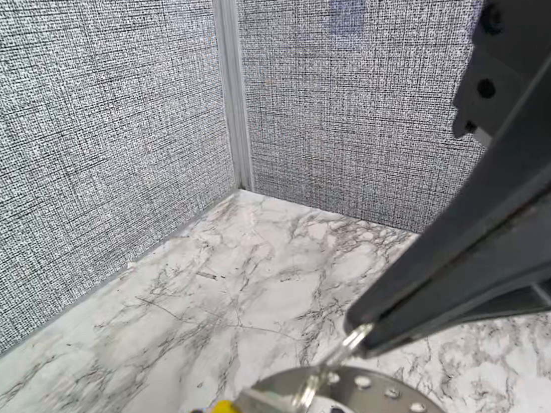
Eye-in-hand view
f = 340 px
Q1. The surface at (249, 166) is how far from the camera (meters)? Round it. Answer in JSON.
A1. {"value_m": 0.91}

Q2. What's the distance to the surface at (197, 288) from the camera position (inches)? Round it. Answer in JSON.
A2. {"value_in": 22}

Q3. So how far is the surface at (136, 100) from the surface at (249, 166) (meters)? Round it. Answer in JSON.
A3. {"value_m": 0.35}

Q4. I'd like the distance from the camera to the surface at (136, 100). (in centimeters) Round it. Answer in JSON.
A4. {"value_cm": 63}

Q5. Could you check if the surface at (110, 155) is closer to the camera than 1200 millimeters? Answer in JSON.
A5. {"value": true}

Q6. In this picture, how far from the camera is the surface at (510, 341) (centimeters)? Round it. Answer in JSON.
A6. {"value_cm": 44}

